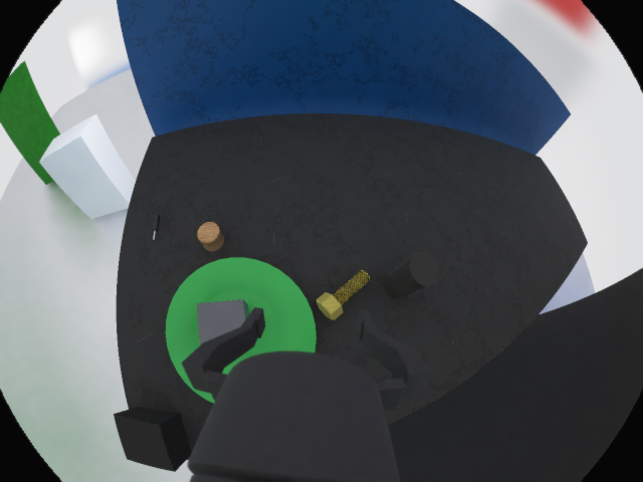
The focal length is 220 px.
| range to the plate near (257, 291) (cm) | 28.3 |
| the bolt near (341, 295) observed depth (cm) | 28.0 |
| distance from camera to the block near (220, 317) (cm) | 22.7 |
